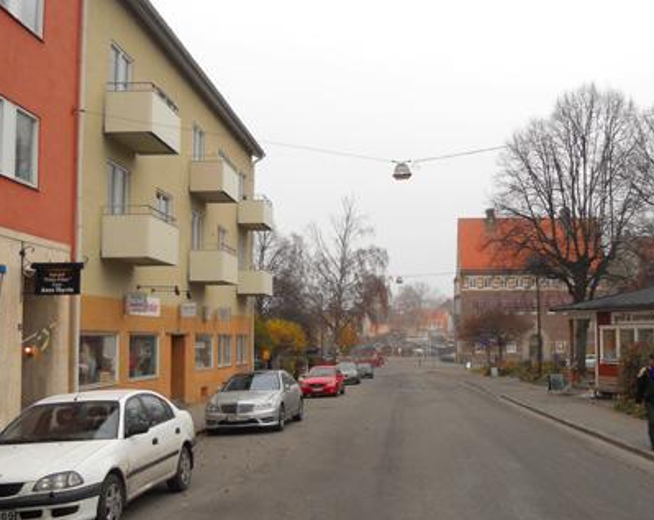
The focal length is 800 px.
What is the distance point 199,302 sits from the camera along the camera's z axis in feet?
88.9

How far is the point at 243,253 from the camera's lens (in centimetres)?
3413

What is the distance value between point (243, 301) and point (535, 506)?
85.9ft

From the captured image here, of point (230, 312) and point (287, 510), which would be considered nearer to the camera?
point (287, 510)

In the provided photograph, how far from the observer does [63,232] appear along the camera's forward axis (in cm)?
1643

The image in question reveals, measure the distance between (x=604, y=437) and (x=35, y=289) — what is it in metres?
11.4

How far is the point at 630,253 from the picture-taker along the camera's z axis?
41.1m

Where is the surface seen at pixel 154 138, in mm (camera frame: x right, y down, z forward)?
(-4090, -2893, 19344)

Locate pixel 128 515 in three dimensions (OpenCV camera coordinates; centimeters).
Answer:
(-217, 280, 887)

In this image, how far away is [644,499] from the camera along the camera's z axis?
364 inches

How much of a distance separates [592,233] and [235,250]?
20.0 m

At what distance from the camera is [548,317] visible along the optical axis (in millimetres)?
77998

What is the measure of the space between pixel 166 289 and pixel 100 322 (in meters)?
4.72

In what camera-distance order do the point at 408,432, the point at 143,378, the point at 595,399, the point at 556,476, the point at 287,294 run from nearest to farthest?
the point at 556,476, the point at 408,432, the point at 143,378, the point at 595,399, the point at 287,294

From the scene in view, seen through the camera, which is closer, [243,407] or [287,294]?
[243,407]

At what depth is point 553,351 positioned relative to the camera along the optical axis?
7598 centimetres

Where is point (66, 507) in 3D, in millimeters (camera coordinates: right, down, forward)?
(-2381, 2269, 7454)

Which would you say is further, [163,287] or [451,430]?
[163,287]

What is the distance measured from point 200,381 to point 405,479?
692 inches

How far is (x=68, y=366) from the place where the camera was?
16.2 m

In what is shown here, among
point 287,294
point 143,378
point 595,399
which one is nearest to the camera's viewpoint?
point 143,378

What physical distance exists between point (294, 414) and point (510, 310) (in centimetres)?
4153

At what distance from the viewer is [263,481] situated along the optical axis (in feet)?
36.2
